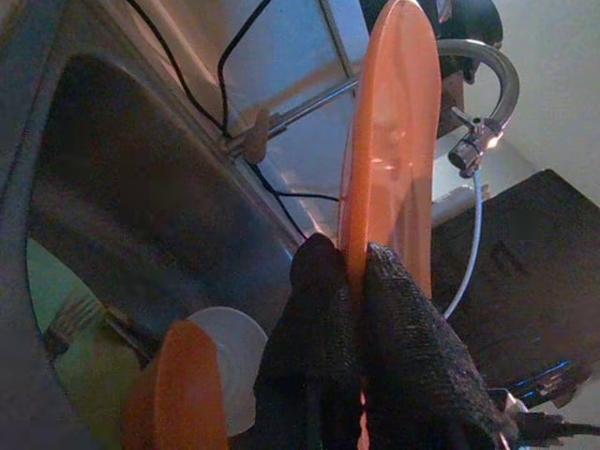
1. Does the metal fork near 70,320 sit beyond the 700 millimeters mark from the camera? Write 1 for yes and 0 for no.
0
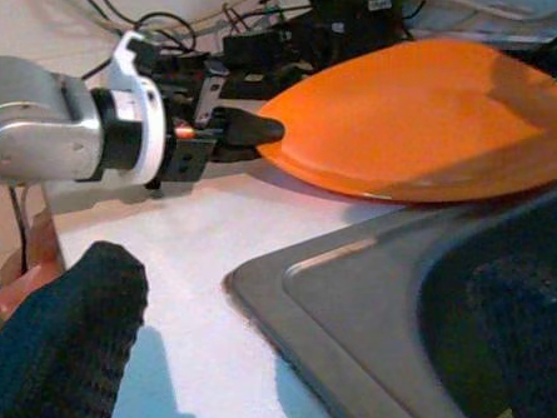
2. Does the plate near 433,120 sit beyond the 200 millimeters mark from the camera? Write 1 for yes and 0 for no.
1
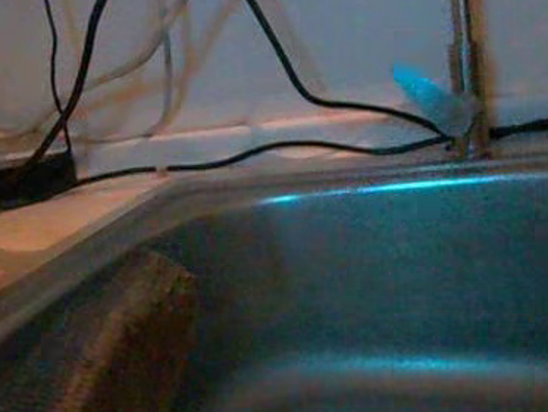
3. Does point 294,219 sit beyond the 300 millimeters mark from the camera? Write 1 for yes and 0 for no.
1
